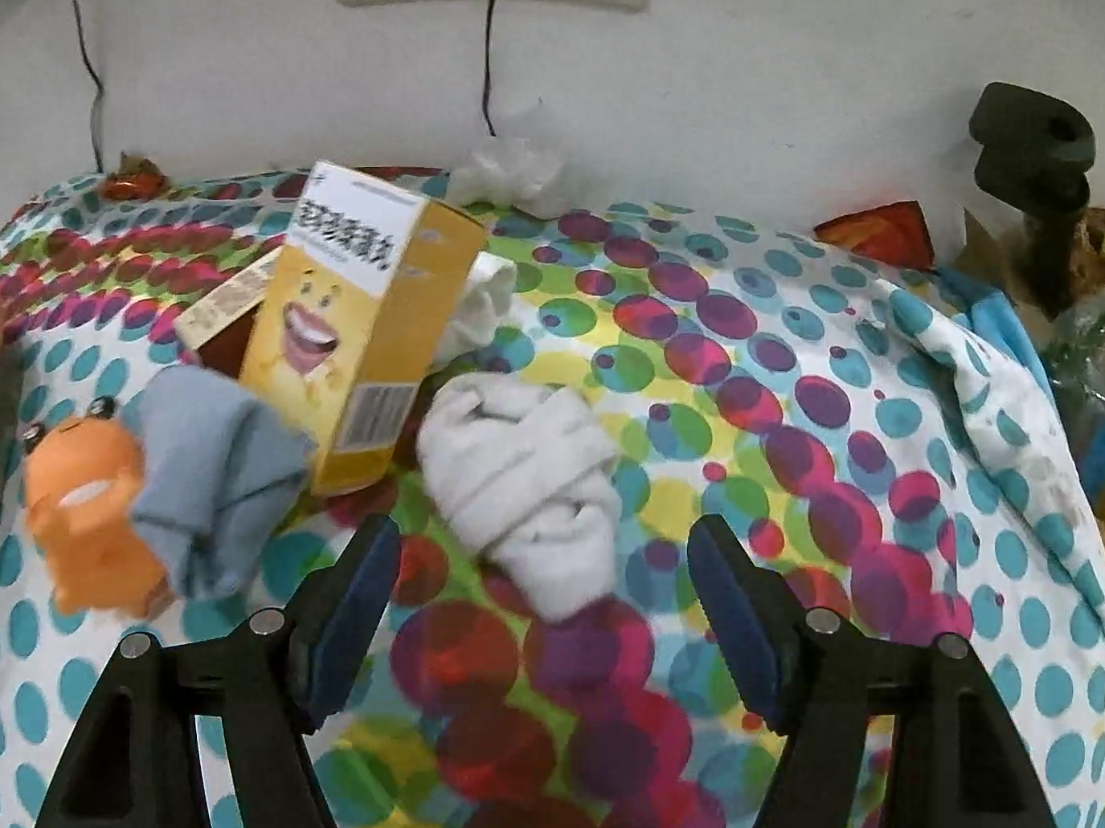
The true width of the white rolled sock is 1.9 inches.
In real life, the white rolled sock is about 2.9 inches long.
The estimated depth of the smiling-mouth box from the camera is 4.6 inches.
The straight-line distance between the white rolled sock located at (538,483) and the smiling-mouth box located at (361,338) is 2.2 inches.
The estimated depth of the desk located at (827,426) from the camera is 6.9 inches.
